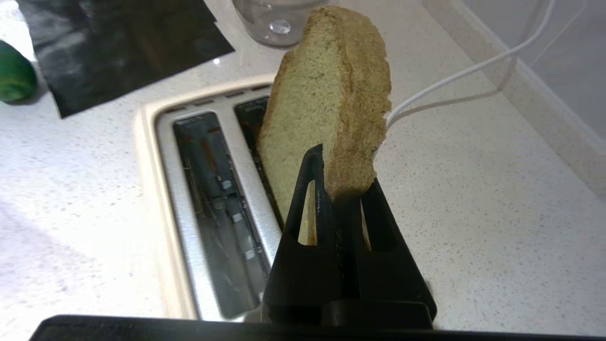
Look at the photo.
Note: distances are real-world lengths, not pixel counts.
Between the spot at pixel (538, 264) and the spot at pixel (493, 46), the distance is 32.7 cm.
A string stretched from the spot at pixel (229, 126) to the spot at pixel (577, 318) would measure 39.4 cm.
Checking the spot at pixel (538, 264) against the spot at pixel (203, 108), the farther from the camera turns out to be the spot at pixel (538, 264).
The spot at pixel (577, 318) sits 31.4 cm from the camera.
Depth-wise, of the spot at pixel (81, 69) and the spot at pixel (591, 285), the nearer is the spot at pixel (591, 285).
